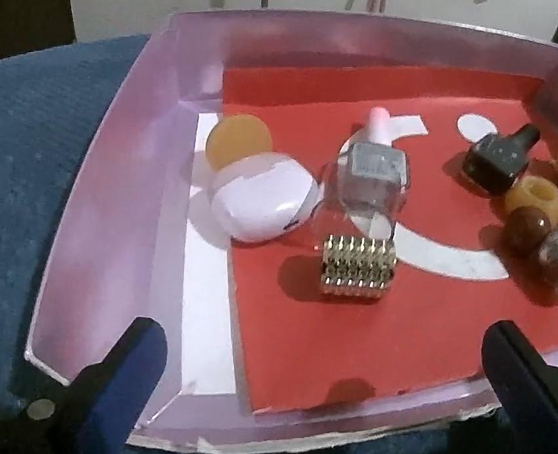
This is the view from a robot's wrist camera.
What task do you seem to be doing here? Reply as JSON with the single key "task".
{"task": "reaching in to pick up or sort small trinkets"}

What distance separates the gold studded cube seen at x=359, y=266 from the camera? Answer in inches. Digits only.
6.4

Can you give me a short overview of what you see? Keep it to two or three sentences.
I'm looking down into an open box with pinkish-purple walls, with my dark gripper fingers showing at the lower corners. Inside is an assortment of small bead-like or trinket-like items, including a studded gold cube, a clear squarish piece, a shiny pale oval, and some black and brown pieces at the right. Blue fabric is visible outside the box on the left.

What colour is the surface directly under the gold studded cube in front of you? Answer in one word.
Red

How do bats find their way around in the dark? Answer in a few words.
Mostly by echolocation

